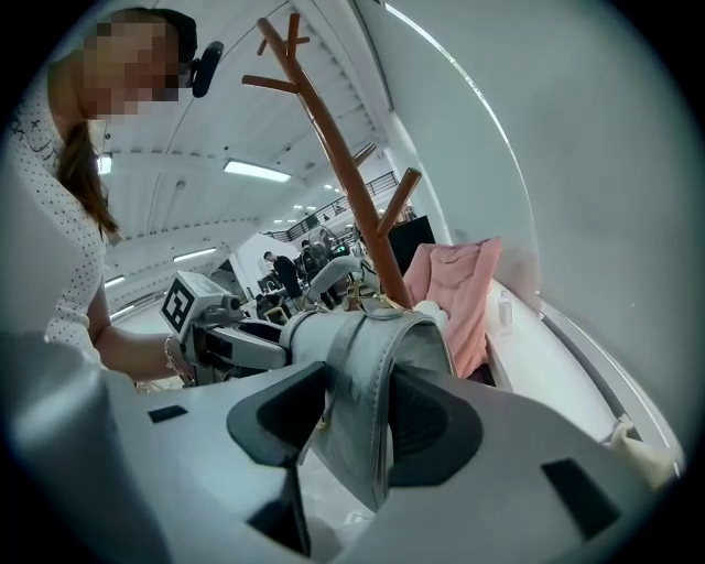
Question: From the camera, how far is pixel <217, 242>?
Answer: ~379.5 cm

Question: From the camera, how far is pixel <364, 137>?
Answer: ~255.1 cm

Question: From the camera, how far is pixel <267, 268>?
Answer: ~465.9 cm

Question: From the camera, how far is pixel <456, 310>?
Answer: ~74.9 cm

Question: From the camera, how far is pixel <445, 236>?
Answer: ~203.4 cm

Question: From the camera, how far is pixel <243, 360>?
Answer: ~14.5 cm

